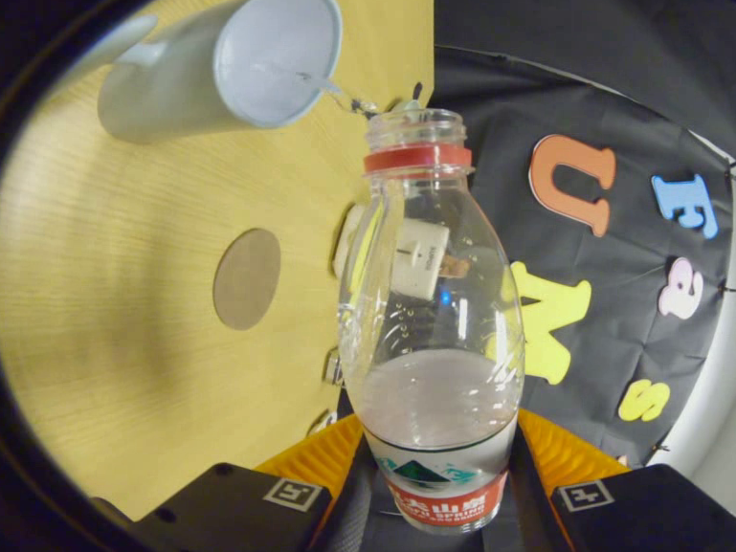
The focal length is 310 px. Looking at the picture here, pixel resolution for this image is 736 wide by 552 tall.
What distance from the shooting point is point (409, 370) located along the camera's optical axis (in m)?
0.085

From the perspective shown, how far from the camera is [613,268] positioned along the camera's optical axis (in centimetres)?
73.9

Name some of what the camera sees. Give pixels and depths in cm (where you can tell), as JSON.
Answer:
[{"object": "coaster", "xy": [247, 278], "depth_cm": 28.6}, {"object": "desk", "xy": [107, 317]}, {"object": "bottle", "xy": [434, 317], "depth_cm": 8.2}, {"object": "cup", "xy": [243, 63]}]

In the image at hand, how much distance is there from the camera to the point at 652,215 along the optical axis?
0.728m

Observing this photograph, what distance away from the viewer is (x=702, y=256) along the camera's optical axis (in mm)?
696

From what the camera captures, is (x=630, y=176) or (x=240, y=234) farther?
(x=630, y=176)

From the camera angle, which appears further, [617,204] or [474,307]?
[617,204]

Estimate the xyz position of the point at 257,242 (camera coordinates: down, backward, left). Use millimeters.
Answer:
(-37, -293, 109)

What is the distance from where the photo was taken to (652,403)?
70.9cm

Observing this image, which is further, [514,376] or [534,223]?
[534,223]

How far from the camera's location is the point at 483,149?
77.6cm

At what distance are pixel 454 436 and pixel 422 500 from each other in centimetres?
4.9

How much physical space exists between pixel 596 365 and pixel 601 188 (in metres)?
0.652

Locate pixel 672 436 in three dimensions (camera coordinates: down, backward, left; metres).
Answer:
(0.860, -0.714, -1.319)

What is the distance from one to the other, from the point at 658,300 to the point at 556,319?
45.2cm

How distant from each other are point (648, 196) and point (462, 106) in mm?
735

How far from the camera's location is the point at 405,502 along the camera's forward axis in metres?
0.103

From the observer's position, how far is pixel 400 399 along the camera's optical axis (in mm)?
87
